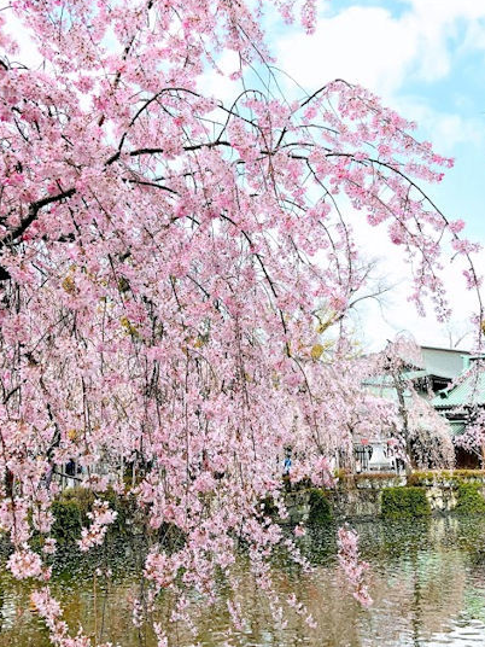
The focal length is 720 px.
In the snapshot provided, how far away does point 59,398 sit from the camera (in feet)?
14.4

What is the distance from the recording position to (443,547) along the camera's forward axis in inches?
536

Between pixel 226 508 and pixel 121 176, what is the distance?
2.90m

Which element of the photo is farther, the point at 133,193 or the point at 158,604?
the point at 158,604

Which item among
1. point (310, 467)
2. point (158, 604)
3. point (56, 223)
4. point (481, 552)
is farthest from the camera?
point (481, 552)

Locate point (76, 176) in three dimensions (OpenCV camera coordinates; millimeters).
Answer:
(-708, -626, 3035)

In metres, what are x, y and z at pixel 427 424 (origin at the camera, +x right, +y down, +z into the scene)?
(5.52, 2.99, 21.79)

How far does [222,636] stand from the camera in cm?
744

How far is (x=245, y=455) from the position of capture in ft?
16.0

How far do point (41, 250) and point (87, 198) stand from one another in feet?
3.38

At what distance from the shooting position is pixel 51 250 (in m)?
3.92

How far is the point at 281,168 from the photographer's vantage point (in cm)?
382

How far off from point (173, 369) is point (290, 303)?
771 mm

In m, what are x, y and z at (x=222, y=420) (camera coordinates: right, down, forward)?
(-0.13, 0.63, 4.69)

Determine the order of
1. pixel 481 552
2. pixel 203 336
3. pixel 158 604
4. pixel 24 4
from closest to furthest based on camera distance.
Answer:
1. pixel 24 4
2. pixel 203 336
3. pixel 158 604
4. pixel 481 552

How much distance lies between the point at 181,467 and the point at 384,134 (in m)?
2.25

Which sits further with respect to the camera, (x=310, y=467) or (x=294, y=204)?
(x=310, y=467)

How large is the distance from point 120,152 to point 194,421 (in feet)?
7.44

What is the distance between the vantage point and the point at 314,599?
926 cm

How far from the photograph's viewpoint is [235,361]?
4081 mm

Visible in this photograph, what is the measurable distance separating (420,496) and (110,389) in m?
16.2

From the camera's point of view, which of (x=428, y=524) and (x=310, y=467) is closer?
(x=310, y=467)

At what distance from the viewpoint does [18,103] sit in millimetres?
2873
